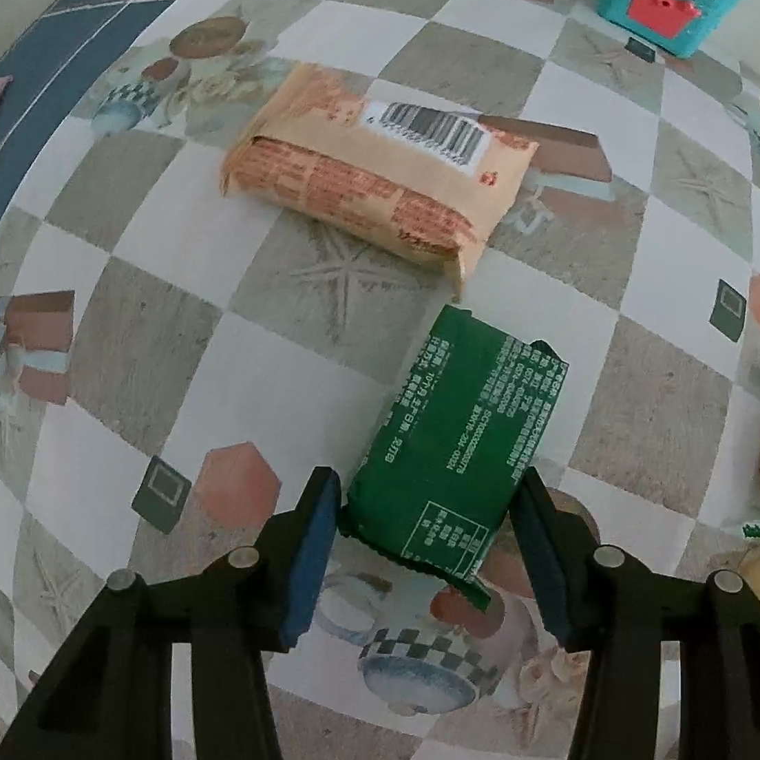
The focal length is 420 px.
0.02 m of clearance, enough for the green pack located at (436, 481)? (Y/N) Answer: N
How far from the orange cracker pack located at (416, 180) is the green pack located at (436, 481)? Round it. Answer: 0.09 m
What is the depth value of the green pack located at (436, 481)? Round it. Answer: 0.11 m
